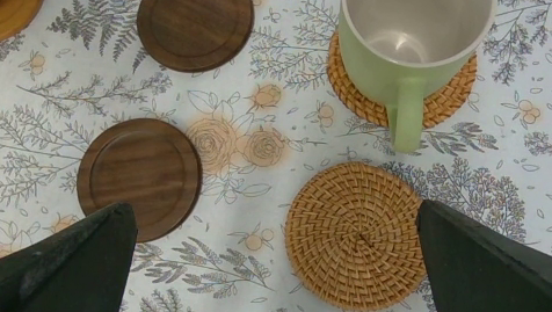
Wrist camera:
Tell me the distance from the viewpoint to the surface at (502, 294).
9.4 cm.
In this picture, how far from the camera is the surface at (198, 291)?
34.3 cm.
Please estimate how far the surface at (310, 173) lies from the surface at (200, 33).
13.5 cm.
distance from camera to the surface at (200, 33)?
37.9 cm.
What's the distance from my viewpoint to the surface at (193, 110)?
37.2 cm.
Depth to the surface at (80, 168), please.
36.2 cm.
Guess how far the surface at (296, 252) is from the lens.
34.0 cm.
